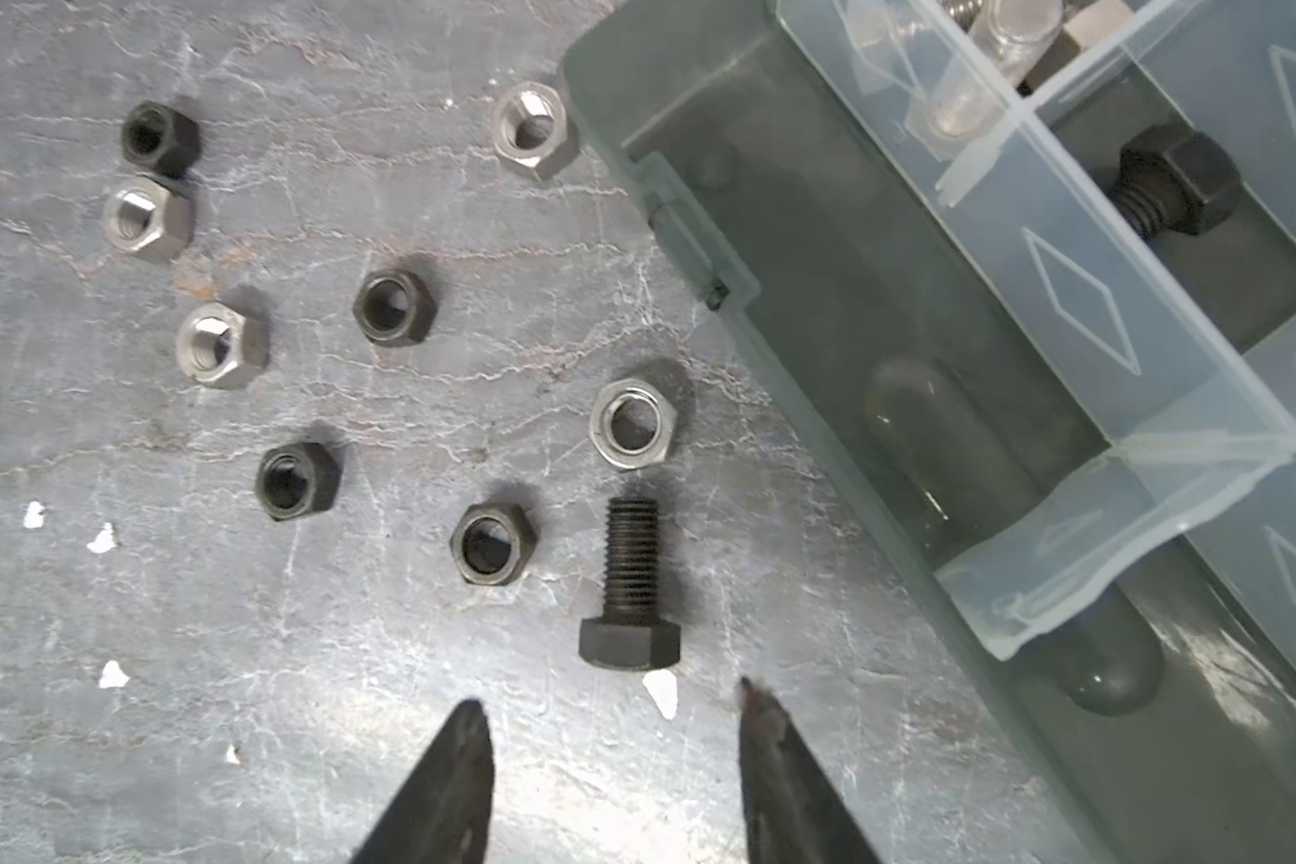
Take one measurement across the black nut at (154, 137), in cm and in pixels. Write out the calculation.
Real size: about 2.6 cm
Edge pixels: (124, 122), (196, 158)
Size in the image = sqrt((196 - 124)^2 + (158 - 122)^2) = 80 px
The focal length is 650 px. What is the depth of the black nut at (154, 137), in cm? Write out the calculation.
Depth = focal length * real size / size in the image = 650 * 2.6 / 80 = 21.1 cm
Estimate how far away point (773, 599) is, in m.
0.18
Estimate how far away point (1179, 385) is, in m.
0.13
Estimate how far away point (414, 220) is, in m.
0.21
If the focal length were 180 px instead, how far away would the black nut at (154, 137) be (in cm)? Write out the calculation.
Depth = focal length * real size / size in the image = 180 * 2.6 / 80 = 5.8 cm
